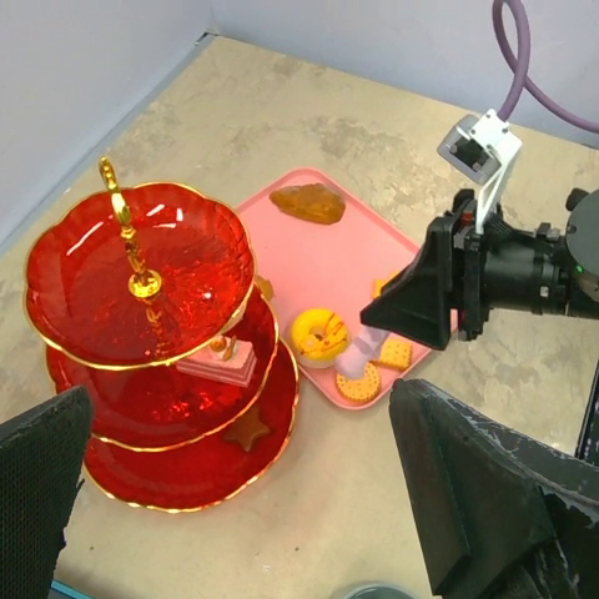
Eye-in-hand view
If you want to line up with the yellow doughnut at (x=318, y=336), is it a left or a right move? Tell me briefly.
Right!
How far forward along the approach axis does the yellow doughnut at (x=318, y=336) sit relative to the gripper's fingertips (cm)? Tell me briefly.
Roughly 29.1 centimetres ahead of the tips.
